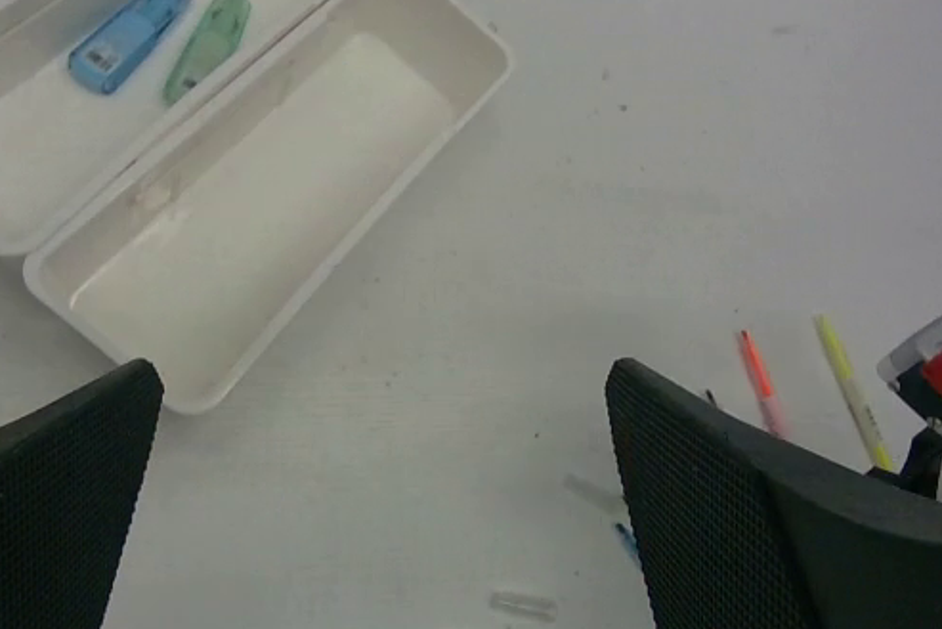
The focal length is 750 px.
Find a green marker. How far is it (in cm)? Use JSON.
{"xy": [207, 44], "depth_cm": 40.4}
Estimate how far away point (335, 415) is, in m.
0.38
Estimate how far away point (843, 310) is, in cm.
53.8
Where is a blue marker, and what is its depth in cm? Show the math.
Location: (132, 35)
Opposite edges: (112, 16), (151, 50)
Span in pixels = √((151 − 112)² + (50 − 16)²) = 52 px
Physical span ≈ 2.6 cm
Depth = focal length × physical span ÷ span in pixels = 750 × 2.6 ÷ 52 = 37.5 cm
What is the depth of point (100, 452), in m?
0.12
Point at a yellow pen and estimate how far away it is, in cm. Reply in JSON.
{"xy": [851, 390], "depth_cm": 51.1}
